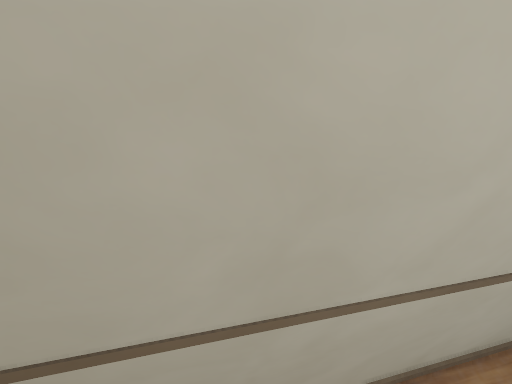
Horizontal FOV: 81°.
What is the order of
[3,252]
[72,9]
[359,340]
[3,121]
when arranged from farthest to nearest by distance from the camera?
[359,340] → [3,252] → [3,121] → [72,9]

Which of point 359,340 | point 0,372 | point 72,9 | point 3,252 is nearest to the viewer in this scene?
point 72,9

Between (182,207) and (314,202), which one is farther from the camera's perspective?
(314,202)

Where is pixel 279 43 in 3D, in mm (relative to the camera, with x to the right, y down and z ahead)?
(29, -185, 374)

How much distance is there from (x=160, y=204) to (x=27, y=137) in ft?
0.63

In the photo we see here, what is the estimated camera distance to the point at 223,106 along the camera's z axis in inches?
15.96

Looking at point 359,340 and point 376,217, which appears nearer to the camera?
point 376,217

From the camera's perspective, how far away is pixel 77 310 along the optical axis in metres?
0.59

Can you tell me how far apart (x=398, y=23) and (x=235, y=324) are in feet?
2.43

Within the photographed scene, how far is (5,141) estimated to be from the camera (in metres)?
0.36

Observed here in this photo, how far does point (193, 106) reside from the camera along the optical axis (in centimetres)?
39.4

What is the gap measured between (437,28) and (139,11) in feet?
1.29

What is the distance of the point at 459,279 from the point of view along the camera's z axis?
1.03m

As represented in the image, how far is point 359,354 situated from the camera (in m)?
1.24

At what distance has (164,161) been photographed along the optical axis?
43.3cm

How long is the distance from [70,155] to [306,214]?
0.41m

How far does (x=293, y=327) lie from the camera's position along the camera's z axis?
2.967ft

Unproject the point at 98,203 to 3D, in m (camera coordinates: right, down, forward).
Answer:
(-0.235, 0.017, 0.447)

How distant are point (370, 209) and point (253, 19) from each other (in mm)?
450

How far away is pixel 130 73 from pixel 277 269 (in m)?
0.50

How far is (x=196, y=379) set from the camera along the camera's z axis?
949 mm

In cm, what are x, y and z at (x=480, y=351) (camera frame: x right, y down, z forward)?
(136.0, 96.6, 181.5)

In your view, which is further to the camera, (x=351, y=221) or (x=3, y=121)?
(x=351, y=221)
